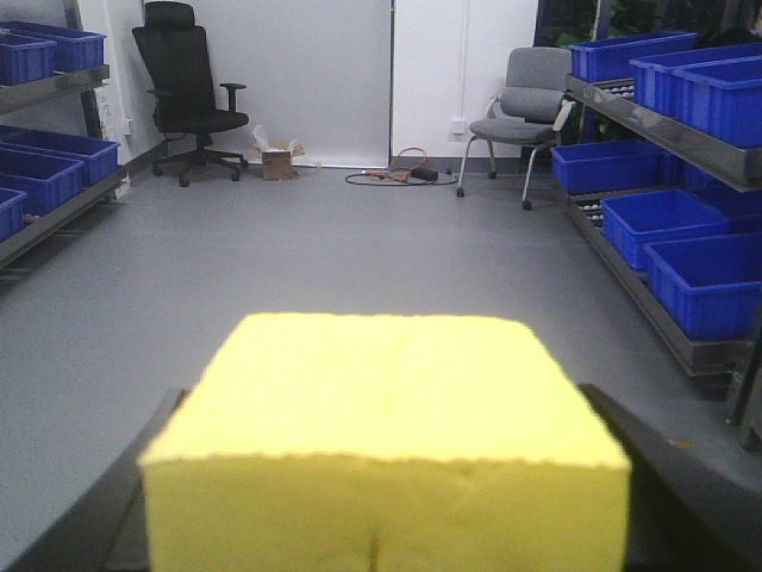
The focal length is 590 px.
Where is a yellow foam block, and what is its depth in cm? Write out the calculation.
Pixel: (381, 430)
Edges: (151, 442), (618, 442)
Span in the image = 618 - 151 = 467 px
Actual span ≈ 5.9 cm
Depth = focal length * actual span / span in the image = 590 * 5.9 / 467 = 7.5 cm
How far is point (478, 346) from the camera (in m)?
0.098
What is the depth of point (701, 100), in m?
1.644
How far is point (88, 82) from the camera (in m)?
3.023
